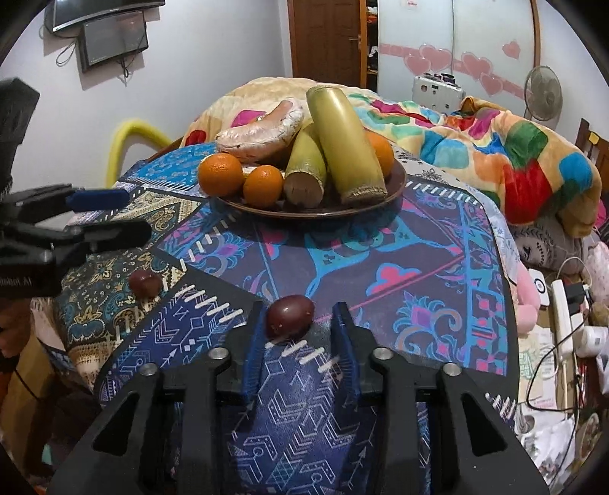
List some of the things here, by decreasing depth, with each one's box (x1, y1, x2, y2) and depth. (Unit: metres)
yellow foam tube: [105, 119, 172, 187], 0.955 m
orange fruit: [366, 130, 394, 178], 0.188 m
brown plate: [217, 160, 407, 219], 0.174 m
orange fruit: [243, 165, 284, 208], 0.163 m
green bamboo-like stalk: [284, 123, 327, 208], 0.162 m
orange fruit: [198, 153, 244, 196], 0.162 m
green bamboo-like stalk: [306, 86, 387, 204], 0.151 m

